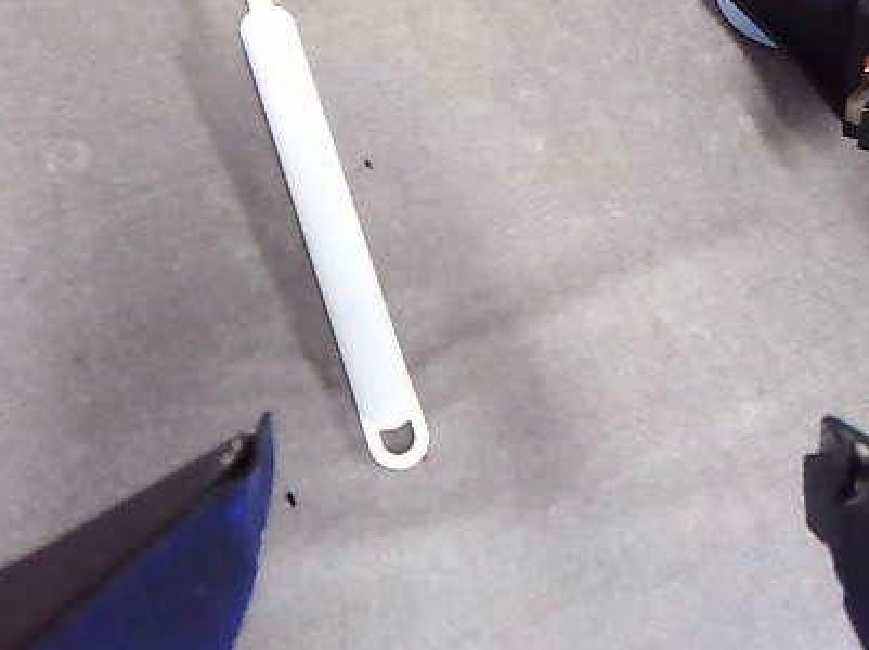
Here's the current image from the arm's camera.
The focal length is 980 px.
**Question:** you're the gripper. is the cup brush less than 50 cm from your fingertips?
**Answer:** Yes

